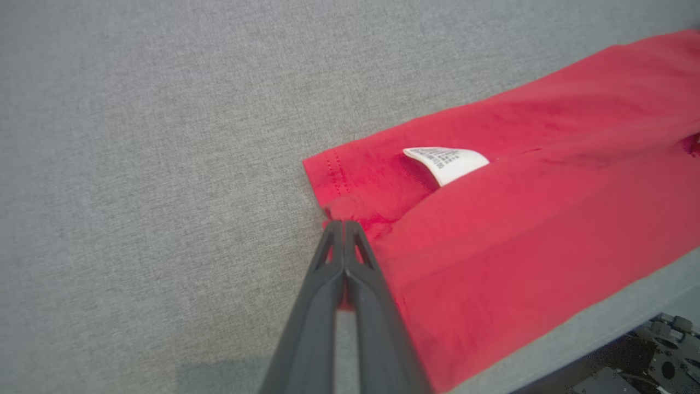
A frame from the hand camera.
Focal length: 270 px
> quick q: the point at (511, 329) under 80 mm from the cam?
a. Yes b. No
b
> What depth would a depth sensor at the camera report for the point at (465, 39)?
a. 110 mm b. 178 mm c. 286 mm
b
> In this picture, how far from the camera is the point at (471, 323)?
a. 136 mm b. 239 mm c. 77 mm
a
> Let me know the depth of the point at (567, 359).
a. 76 mm b. 154 mm
b
> I'd like to know which is nearer the camera: the point at (226, 40) or the point at (109, 225).
a. the point at (109, 225) b. the point at (226, 40)
a
